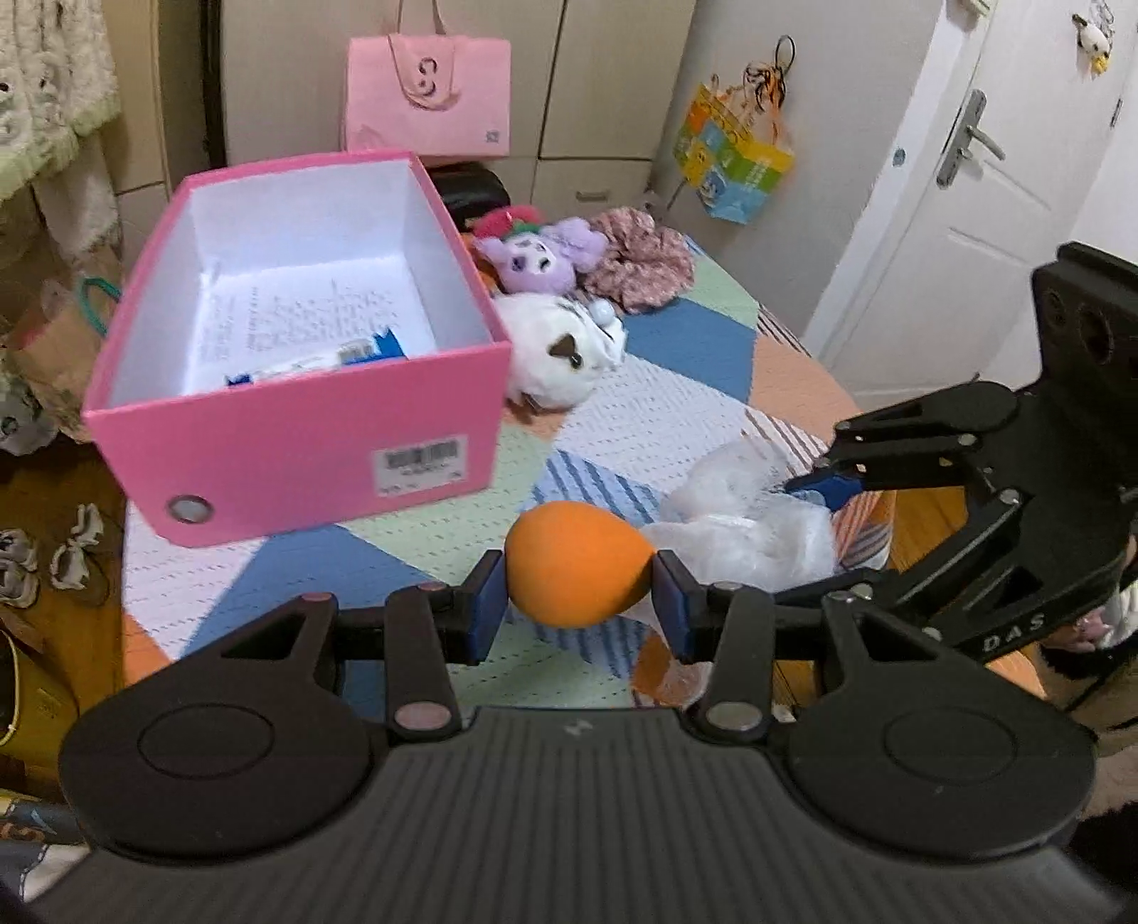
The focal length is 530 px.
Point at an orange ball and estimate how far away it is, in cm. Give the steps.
Location: (578, 566)
Edges: (580, 502), (580, 627)
Size in the image = 627 - 502 = 125 px
True size ≈ 3.7 cm
Distance from the camera = focal length × true size / size in the image = 530 × 3.7 / 125 = 15.7 cm
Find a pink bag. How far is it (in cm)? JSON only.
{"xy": [424, 94], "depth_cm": 78.6}
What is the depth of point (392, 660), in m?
0.074
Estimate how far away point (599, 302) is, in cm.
34.2
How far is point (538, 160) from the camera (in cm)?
111.9
